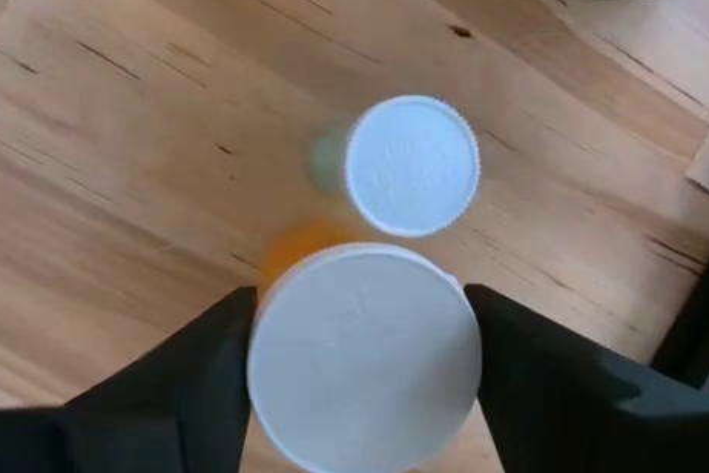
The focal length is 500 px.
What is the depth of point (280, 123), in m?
0.151
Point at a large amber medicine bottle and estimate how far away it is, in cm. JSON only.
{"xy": [364, 364], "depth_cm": 8.8}
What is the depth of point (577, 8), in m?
0.162
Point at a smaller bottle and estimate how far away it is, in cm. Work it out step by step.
Pixel: (412, 163)
Edges: (350, 202), (471, 128)
Span in the image = sqrt((471 - 350)^2 + (202 - 128)^2) = 142 px
Physical span ≈ 2.7 cm
Depth = focal length * physical span / span in the image = 500 * 2.7 / 142 = 9.5 cm
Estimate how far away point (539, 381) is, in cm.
7.4
